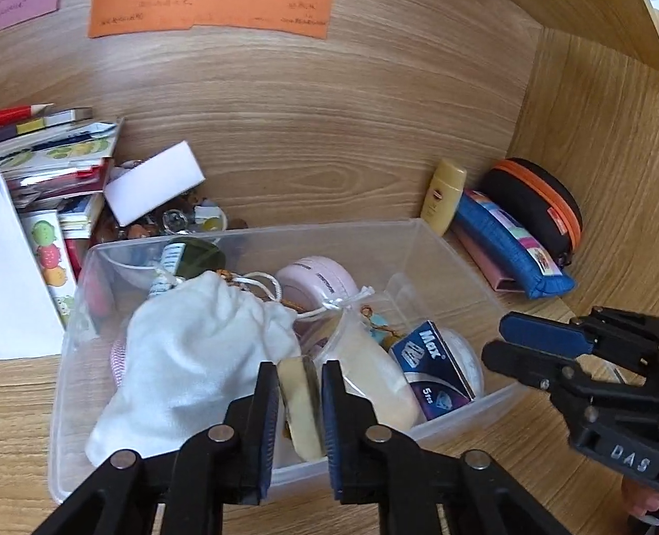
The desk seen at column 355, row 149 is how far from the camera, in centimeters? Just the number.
33.3
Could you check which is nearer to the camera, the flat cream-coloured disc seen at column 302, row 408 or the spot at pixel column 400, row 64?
flat cream-coloured disc seen at column 302, row 408
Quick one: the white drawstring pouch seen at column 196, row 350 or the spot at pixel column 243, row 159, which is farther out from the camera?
spot at pixel column 243, row 159
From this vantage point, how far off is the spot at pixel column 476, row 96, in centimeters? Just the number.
34.5
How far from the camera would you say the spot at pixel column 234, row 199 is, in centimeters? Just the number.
30.8
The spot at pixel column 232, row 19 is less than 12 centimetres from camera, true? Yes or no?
No
